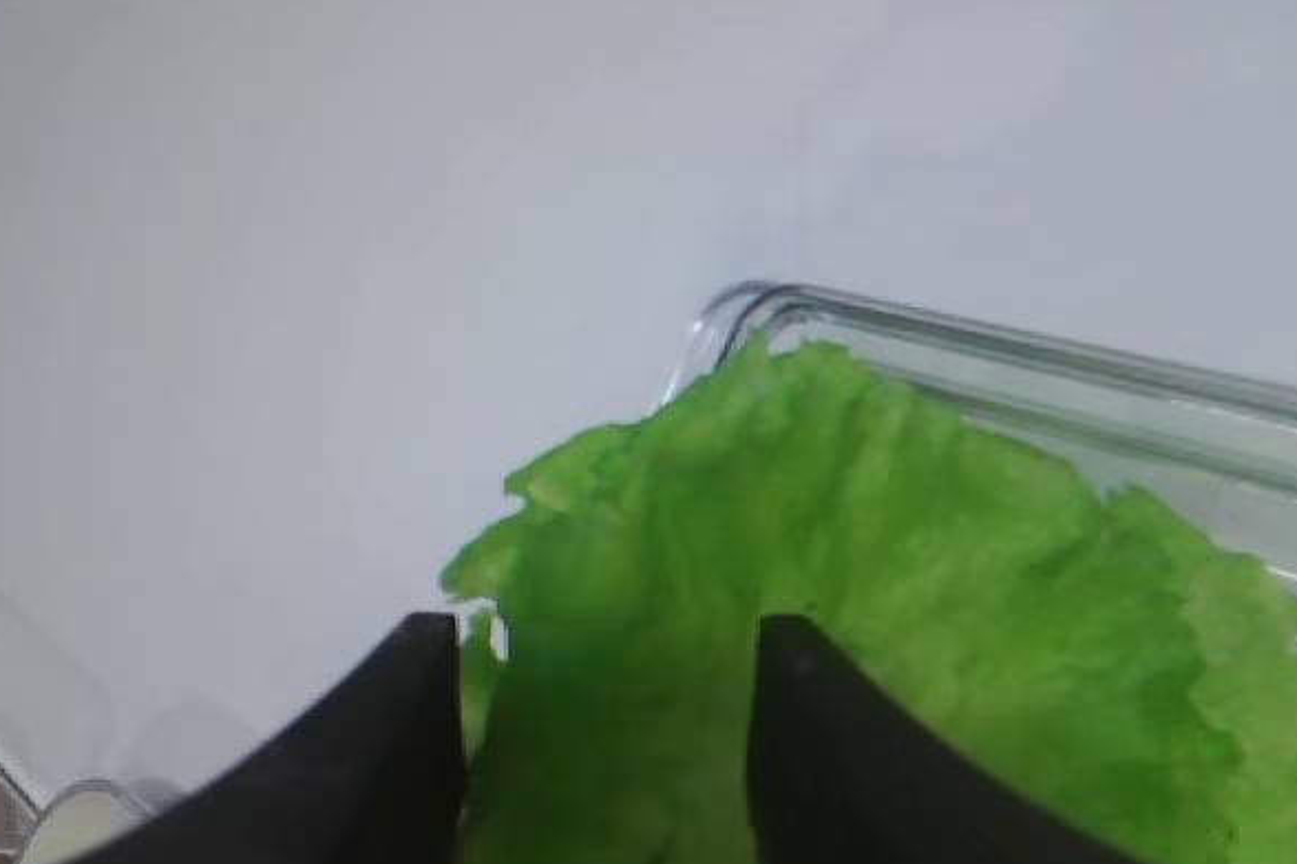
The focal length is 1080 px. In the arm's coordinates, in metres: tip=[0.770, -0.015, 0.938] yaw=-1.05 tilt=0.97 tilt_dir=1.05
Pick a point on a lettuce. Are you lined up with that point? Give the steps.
Lettuce: pixel (871, 644)
Where the gripper would land if it went straight down: (621, 775)
Gap right in the picture ~ 0.016 m
Gap up in the picture ~ 0.021 m
Picture right, in the arm's axes = (cos(yaw), sin(yaw)) = (cos(-1.05), sin(-1.05)) = (0.498, -0.867)
Picture up, in the arm's axes = (-sin(yaw), cos(yaw)) = (0.867, 0.498)
Move = gap right * picture right + gap up * picture up = 0.016 * (0.498, -0.867) + 0.021 * (0.867, 0.498) = (0.026, -0.003) m
Target = tip + move = (0.770, -0.015) + (0.026, -0.003) = (0.796, -0.018) m
Distance to move = sqrt(0.026**2 + (-0.003)**2) = 0.026 m
Lined up (within 0.02 m)? 0.026 >= 0.02, so no
